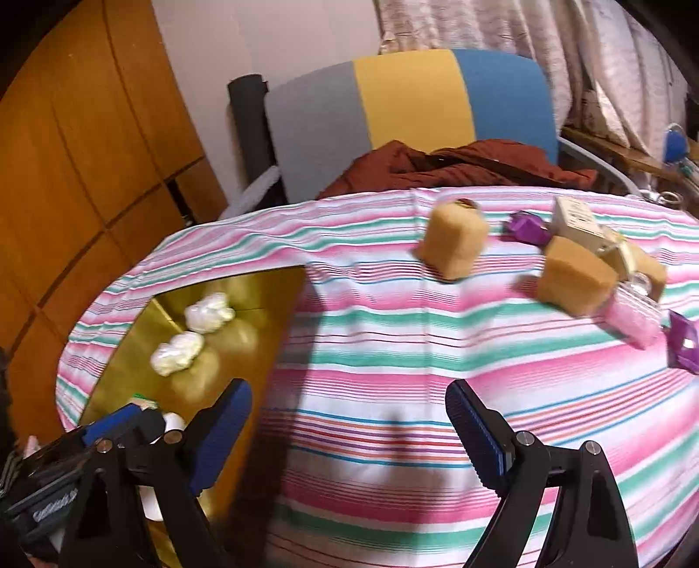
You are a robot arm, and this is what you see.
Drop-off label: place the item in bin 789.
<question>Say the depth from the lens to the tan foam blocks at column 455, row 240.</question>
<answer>22.6 centimetres.</answer>
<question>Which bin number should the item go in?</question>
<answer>Bin 789.</answer>
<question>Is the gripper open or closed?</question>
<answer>The gripper is open, with its black fingers spread apart.</answer>
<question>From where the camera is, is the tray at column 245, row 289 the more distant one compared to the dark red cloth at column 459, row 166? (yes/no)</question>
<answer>No.</answer>
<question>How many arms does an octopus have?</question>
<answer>An octopus has eight arms.</answer>
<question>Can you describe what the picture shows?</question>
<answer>A black gripper reaches over a table with a striped cloth, with a yellowish container holding crumpled white items on the left, several tan blocks and purple items on the right, and a chair behind the table.</answer>
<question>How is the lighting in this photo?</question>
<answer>The scene is lit well enough to see the table and the objects on it clearly.</answer>
